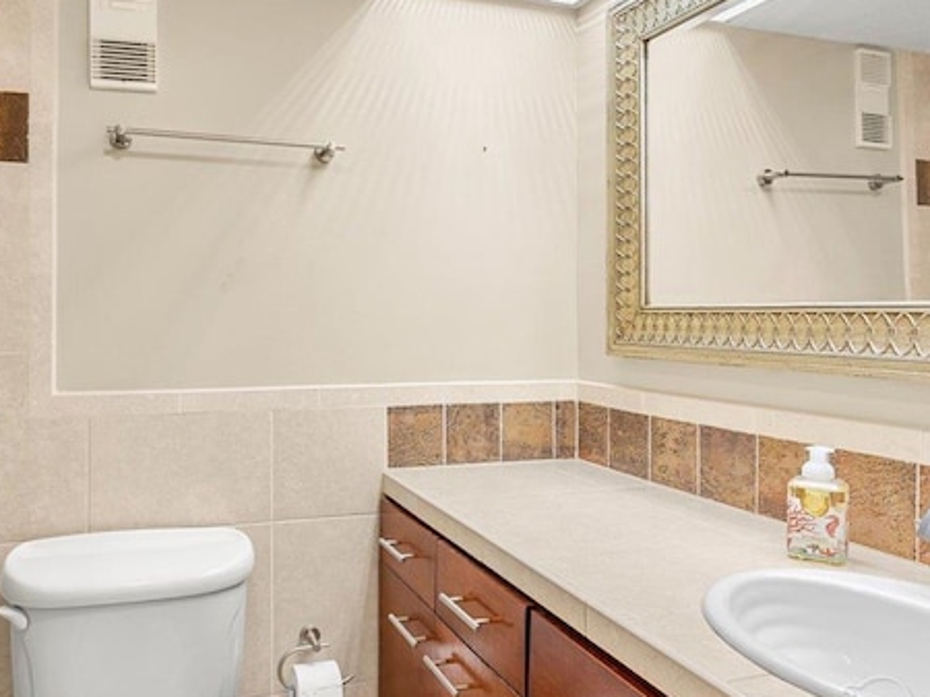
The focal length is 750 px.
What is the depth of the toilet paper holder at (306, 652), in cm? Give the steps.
Opposite edges: (276, 676), (355, 676)
True size ≈ 18.4 cm
Apparent size = 355 - 276 = 79 px
Depth = focal length × true size / apparent size = 750 × 18.4 / 79 = 174.7 cm
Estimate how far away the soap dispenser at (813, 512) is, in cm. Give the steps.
Opposite edges: (817, 445), (815, 562)
True size ≈ 17.9 cm
Apparent size = √((817 - 815)² + (562 - 445)²) = 117 px
Depth = focal length × true size / apparent size = 750 × 17.9 / 117 = 114.7 cm
